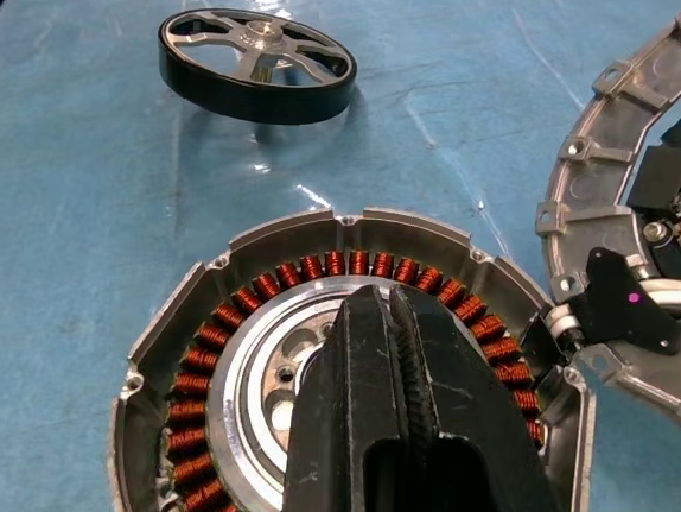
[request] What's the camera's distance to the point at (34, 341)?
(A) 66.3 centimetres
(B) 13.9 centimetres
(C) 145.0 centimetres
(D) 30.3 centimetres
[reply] (B) 13.9 centimetres
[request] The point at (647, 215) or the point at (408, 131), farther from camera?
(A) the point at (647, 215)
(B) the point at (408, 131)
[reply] (B) the point at (408, 131)
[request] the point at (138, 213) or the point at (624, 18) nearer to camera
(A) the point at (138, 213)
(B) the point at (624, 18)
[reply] (A) the point at (138, 213)
